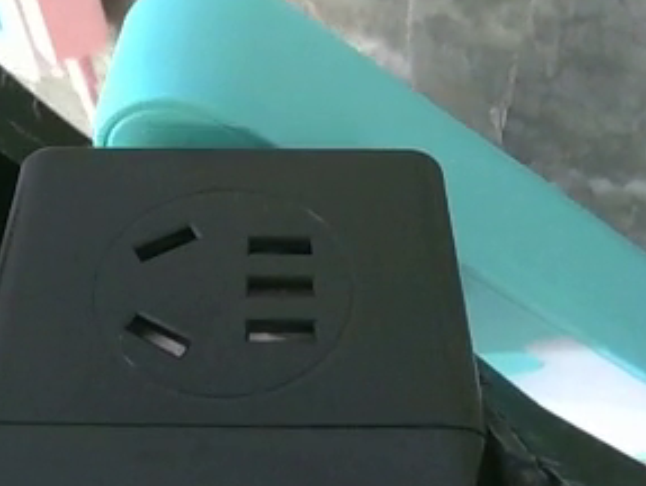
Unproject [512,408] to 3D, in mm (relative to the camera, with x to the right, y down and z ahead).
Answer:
(25, 22, 118)

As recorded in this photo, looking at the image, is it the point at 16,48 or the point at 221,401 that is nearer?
the point at 221,401

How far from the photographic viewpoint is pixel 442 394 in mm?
97

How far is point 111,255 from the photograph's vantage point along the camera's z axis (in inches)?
4.15

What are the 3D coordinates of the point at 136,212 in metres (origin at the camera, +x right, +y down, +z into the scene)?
(-0.024, -0.004, 0.110)

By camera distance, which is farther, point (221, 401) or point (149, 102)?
point (149, 102)

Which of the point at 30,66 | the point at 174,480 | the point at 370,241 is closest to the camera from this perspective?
the point at 174,480

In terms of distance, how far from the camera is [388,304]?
103mm

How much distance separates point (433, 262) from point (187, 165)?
34 millimetres

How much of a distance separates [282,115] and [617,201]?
114 mm

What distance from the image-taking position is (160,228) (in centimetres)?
10.8

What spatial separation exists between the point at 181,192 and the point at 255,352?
26 millimetres

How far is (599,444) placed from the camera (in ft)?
0.370

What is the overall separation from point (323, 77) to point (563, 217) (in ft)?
0.187

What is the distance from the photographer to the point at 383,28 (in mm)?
258

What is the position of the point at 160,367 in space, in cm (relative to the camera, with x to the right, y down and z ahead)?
(-1.8, 1.4, 9.6)

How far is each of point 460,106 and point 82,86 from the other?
0.251 m

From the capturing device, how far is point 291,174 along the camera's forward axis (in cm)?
11.5

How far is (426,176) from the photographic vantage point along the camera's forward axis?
118 mm

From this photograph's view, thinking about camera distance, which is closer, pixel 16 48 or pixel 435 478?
pixel 435 478

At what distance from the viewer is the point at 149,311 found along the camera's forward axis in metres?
0.100

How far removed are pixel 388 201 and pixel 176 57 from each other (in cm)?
4.6

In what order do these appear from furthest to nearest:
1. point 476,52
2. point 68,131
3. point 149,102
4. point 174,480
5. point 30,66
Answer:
point 30,66
point 476,52
point 68,131
point 149,102
point 174,480
